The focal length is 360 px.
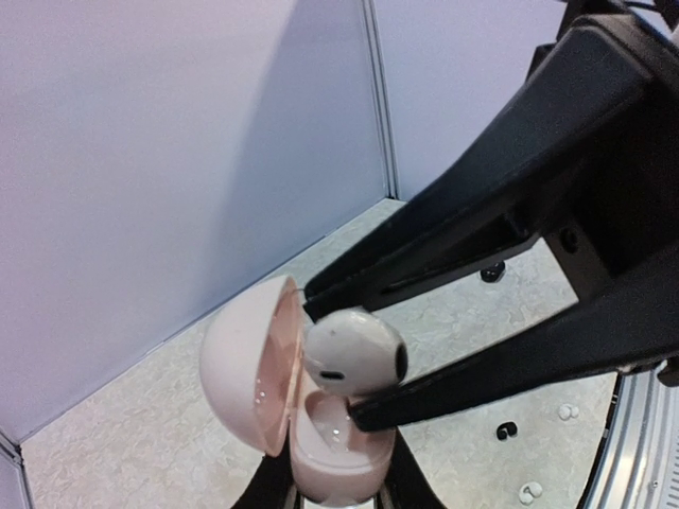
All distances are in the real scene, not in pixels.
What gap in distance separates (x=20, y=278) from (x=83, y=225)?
144 mm

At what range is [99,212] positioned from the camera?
519 millimetres

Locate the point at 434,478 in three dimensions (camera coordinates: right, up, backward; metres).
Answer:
(0.113, -0.264, -0.350)

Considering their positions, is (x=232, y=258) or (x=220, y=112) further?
(x=232, y=258)

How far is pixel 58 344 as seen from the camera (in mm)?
495

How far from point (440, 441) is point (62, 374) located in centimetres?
63.9

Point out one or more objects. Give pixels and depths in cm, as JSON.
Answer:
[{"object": "pink charging case", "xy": [249, 366], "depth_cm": 5.9}, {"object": "corner post", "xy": [377, 95], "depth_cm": 96.5}]

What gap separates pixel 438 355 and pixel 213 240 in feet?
1.57

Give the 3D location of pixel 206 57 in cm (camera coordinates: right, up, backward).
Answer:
(-24.6, 36.5, -59.0)

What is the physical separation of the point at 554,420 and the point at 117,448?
62.5 centimetres

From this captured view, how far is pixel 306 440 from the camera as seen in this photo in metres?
0.06

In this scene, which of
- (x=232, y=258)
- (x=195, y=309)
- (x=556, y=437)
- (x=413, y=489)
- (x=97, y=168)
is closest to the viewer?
(x=413, y=489)

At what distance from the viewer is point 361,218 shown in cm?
97.2

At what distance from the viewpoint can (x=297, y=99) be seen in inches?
30.50

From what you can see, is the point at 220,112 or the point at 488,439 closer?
the point at 488,439

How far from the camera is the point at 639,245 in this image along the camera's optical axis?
6.8cm

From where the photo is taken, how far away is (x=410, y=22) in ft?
2.63

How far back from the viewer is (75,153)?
1.525 ft
